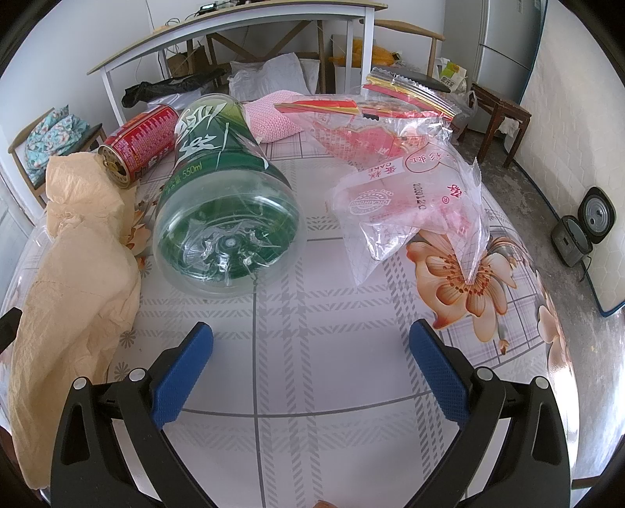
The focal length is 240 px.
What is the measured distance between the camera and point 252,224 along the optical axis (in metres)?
0.096

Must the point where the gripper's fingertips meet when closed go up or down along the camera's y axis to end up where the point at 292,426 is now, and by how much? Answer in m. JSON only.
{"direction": "down", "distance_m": 0.040}

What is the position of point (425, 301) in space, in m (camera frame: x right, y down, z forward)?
(0.066, 0.025, 0.126)

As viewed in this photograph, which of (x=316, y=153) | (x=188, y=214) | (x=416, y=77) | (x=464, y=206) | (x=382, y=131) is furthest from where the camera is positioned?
(x=416, y=77)

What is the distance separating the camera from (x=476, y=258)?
11.7 centimetres

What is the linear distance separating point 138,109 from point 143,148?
1.299 m

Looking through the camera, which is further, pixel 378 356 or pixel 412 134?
pixel 412 134

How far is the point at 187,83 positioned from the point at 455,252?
46.65 inches

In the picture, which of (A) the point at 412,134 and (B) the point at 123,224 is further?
(B) the point at 123,224

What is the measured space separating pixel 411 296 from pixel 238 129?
0.450 ft

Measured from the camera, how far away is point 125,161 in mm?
167

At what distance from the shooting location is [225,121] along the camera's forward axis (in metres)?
0.124

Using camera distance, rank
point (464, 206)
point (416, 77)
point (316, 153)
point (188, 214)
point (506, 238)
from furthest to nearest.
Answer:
point (416, 77), point (316, 153), point (506, 238), point (464, 206), point (188, 214)

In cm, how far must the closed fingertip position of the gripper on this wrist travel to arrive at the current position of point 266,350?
3.1

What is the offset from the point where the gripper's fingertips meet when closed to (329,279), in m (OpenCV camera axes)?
(0.009, -0.024, 0.006)

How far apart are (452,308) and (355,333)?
0.061 metres

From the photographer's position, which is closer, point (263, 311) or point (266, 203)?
point (266, 203)

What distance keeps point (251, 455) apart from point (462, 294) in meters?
0.145

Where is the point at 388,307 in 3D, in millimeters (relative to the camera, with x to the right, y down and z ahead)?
(42, 27, 125)

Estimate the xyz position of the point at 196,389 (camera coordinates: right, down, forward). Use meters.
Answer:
(-0.057, 0.066, 0.097)

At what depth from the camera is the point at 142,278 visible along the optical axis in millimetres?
134

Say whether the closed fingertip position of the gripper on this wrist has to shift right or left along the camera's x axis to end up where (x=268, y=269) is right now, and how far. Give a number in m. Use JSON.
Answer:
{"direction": "left", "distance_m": 0.026}

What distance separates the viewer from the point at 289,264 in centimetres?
14.1

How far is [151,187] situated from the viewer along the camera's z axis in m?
0.195

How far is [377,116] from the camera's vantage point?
0.117 metres

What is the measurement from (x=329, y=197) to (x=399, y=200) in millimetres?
70

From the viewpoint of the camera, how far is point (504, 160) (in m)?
1.158
